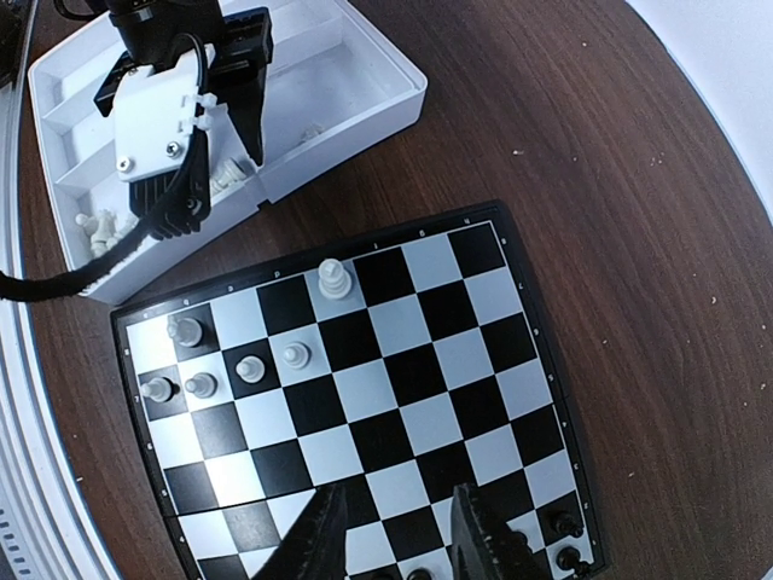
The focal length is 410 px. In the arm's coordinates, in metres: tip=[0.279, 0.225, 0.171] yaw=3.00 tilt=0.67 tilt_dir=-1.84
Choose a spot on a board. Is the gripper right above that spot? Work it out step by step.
Board: pixel (430, 389)
Spot straight below the gripper: (375, 441)
Gap right in the image ~ 0.033 m
Gap up in the image ~ 0.030 m
Image right, in the arm's axes = (cos(yaw), sin(yaw)) = (cos(3.00), sin(3.00)) = (-0.990, 0.141)
Image up, in the arm's axes = (-sin(yaw), cos(yaw)) = (-0.141, -0.990)
Move = gap right * image right + gap up * image up = 0.033 * (-0.990, 0.141) + 0.030 * (-0.141, -0.990) = (-0.037, -0.025) m
Target = tip + move = (0.279, 0.225) + (-0.037, -0.025) = (0.242, 0.200) m
Distance to move = sqrt((-0.037)**2 + (-0.025)**2) = 0.045 m
Lined up (within 0.02 m)? 0.045 >= 0.02, so no
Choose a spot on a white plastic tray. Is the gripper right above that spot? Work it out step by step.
White plastic tray: pixel (342, 85)
Spot straight below the gripper: (375, 441)
Gap right in the image ~ -0.026 m
Gap up in the image ~ 0.258 m
Image right, in the arm's axes = (cos(yaw), sin(yaw)) = (cos(3.00), sin(3.00)) = (-0.990, 0.141)
Image up, in the arm's axes = (-sin(yaw), cos(yaw)) = (-0.141, -0.990)
Move = gap right * image right + gap up * image up = -0.026 * (-0.990, 0.141) + 0.258 * (-0.141, -0.990) = (-0.011, -0.259) m
Target = tip + move = (0.279, 0.225) + (-0.011, -0.259) = (0.268, -0.034) m
Distance to move = sqrt((-0.011)**2 + (-0.259)**2) = 0.259 m
Lined up (within 0.02 m)? 0.259 >= 0.02, so no
